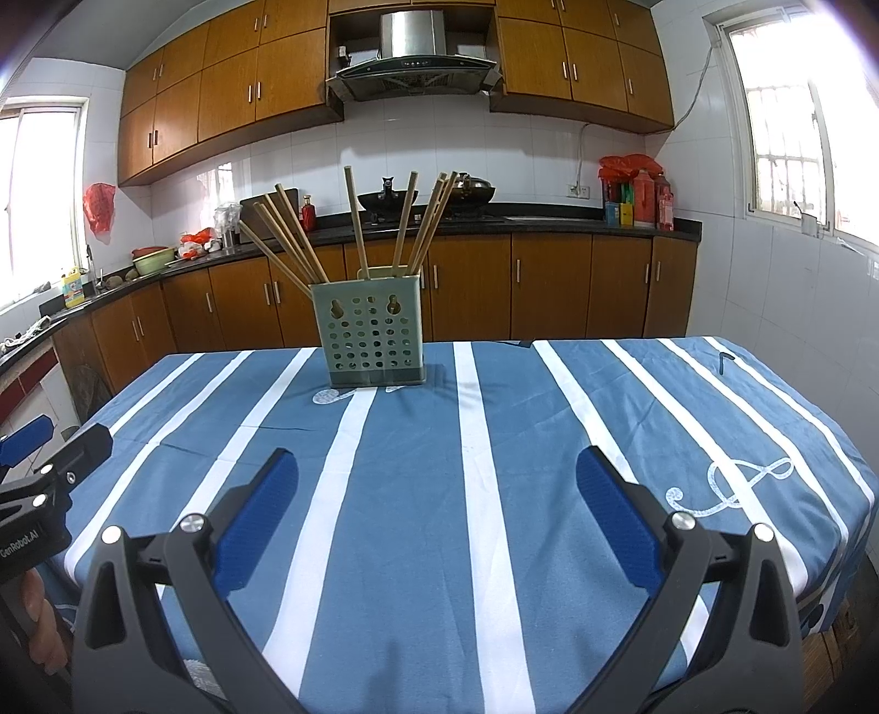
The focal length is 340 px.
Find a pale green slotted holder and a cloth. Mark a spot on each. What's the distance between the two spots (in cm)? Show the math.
Pale green slotted holder: at (367, 321), depth ≈ 39.9 cm
Cloth: at (438, 566), depth ≈ 20.2 cm
Gap in the image plane ≈ 20.7 cm
Depth gap = 39.9 − 20.2 = 19.7 cm
Total distance = √(gap in the image plane² + depth gap²) = √(20.7² + 19.7²) = 28.6 cm
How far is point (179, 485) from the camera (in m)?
0.254
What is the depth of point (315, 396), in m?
0.417
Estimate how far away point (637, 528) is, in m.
0.067
